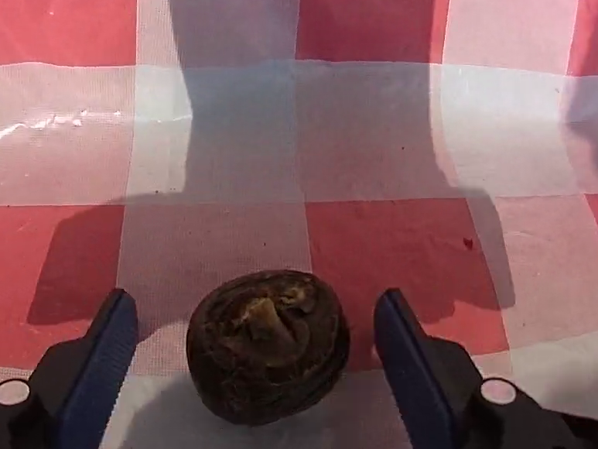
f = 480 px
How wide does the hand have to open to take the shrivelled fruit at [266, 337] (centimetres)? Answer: 3.8 cm.
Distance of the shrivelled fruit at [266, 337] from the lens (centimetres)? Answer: 10.2 cm.
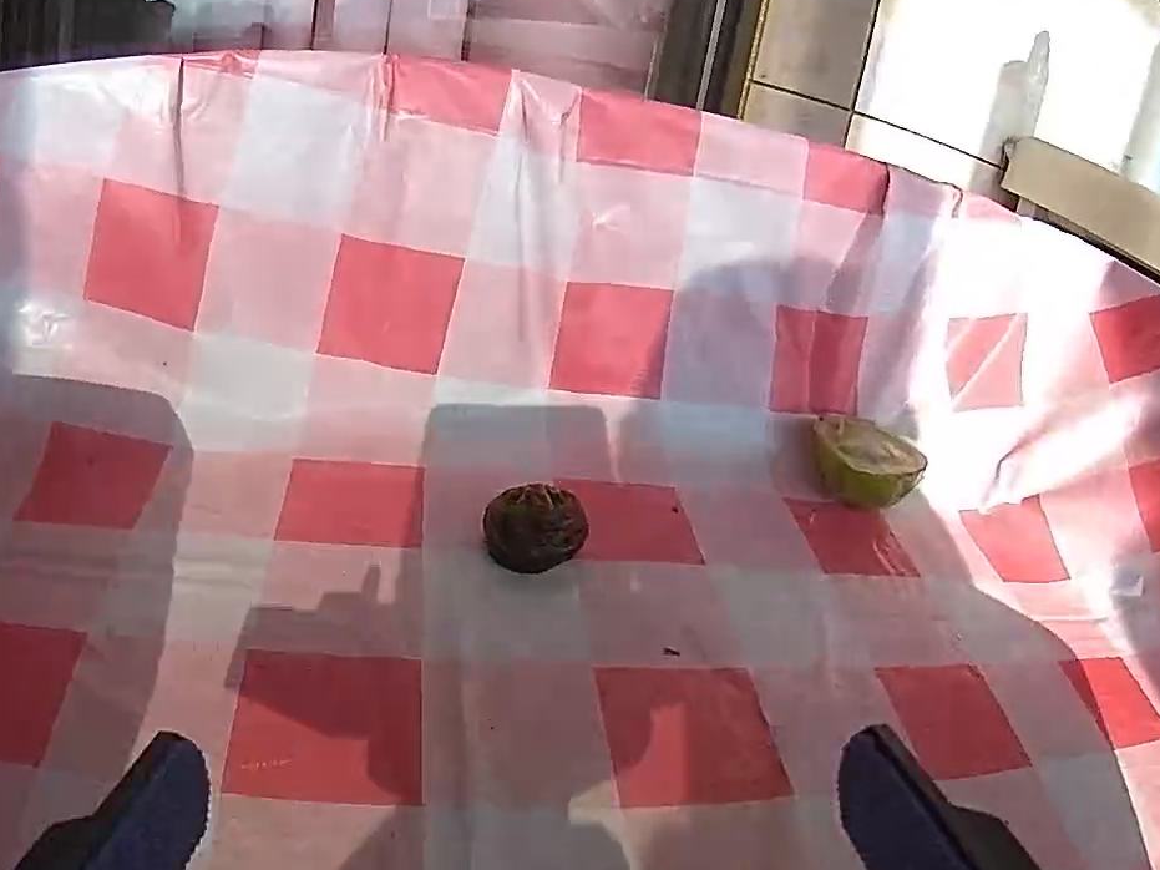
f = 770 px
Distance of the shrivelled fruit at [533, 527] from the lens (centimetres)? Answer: 28.4 cm.
